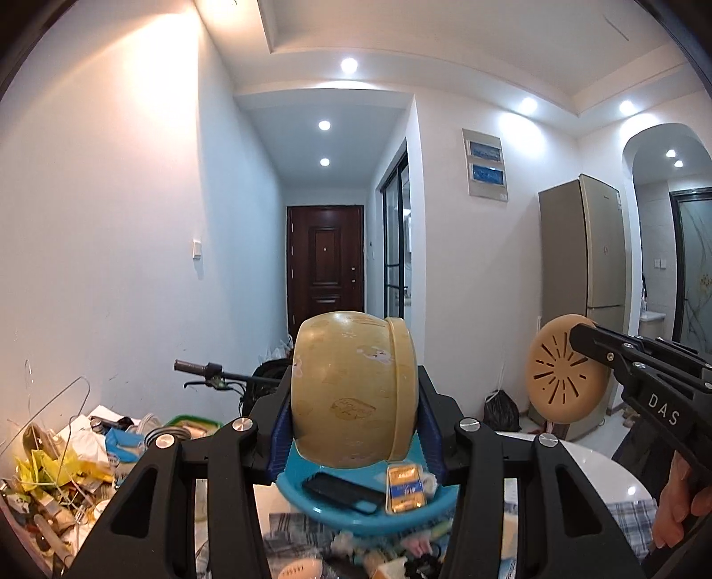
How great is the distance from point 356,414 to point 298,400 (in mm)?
20

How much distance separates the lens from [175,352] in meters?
0.981

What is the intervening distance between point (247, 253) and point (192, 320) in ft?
3.492

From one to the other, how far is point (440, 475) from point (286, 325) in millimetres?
4038

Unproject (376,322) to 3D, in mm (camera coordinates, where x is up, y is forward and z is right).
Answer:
(-8, 108, 8)

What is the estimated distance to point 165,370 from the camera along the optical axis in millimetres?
884

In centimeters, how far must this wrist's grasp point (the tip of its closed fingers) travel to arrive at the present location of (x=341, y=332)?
3.9

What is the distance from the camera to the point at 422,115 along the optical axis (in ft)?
4.815

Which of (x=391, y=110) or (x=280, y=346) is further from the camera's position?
(x=280, y=346)

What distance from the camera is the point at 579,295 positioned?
49.59 inches

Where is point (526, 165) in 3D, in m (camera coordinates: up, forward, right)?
(0.995, 1.550, 1.258)

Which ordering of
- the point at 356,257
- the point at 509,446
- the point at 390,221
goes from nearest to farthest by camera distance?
the point at 509,446 → the point at 390,221 → the point at 356,257

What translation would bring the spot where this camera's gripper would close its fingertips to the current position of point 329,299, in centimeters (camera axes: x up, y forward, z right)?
(6.5, 404.6, -38.8)

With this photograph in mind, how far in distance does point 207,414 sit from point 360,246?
3.370m

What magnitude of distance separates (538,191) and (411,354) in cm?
215.5

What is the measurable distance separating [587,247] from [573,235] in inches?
5.55

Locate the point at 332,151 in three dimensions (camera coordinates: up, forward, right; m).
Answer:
(1.596, 2.616, -0.248)

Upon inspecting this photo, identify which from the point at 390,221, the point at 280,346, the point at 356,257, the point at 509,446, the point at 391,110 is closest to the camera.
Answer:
the point at 509,446

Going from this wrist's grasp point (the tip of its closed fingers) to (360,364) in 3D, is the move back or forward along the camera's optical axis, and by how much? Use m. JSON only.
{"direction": "back", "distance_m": 0.039}

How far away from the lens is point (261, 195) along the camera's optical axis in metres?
2.453

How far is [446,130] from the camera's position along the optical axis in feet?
4.881

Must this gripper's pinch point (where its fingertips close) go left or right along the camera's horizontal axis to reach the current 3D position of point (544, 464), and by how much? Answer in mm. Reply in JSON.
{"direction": "right", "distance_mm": 54}

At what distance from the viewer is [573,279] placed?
1.306m

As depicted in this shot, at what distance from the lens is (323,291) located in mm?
4155

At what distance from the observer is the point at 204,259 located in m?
1.310

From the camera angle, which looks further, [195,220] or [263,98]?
[263,98]

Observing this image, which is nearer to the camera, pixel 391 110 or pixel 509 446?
pixel 509 446
